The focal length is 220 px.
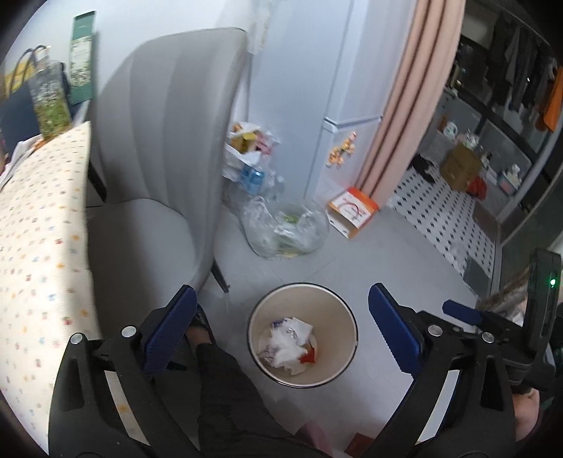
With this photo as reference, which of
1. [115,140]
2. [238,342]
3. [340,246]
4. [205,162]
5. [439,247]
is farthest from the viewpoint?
[439,247]

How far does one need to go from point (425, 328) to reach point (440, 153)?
2.80 m

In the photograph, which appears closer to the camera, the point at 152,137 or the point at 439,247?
the point at 152,137

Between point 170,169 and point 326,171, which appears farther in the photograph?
point 326,171

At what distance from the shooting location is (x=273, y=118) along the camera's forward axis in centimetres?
91.7

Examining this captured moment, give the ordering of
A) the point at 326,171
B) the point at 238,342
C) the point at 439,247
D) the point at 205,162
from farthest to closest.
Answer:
the point at 439,247, the point at 326,171, the point at 238,342, the point at 205,162

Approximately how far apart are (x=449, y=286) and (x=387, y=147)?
934 mm

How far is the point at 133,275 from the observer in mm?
407

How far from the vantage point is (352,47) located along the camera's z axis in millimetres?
480

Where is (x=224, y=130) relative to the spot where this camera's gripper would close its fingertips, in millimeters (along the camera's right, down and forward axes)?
(-84, -176, 162)

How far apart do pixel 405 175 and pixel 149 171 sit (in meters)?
1.92

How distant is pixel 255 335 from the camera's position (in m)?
0.44

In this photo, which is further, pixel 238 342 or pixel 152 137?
pixel 238 342

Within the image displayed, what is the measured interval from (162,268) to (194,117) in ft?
1.08

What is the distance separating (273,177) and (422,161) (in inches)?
75.03

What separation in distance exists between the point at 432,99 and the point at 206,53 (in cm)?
96.9

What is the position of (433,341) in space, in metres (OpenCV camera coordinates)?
(0.055, 0.042, 0.055)

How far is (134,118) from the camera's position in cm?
40.9

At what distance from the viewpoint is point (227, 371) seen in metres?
0.40

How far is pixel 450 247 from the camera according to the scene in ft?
3.98

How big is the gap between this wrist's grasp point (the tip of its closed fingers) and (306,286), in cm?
37.5

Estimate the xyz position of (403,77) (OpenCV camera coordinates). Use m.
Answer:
(0.578, -0.700, 0.725)

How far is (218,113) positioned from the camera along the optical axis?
0.27m

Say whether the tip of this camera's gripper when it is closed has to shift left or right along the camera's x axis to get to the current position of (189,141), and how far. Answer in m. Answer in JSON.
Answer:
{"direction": "left", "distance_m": 0.172}

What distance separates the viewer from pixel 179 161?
42.4 centimetres

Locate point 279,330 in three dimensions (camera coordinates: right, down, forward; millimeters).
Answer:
(-6, 316, 600)

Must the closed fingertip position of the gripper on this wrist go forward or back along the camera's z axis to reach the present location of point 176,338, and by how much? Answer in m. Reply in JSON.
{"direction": "back", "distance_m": 0.051}
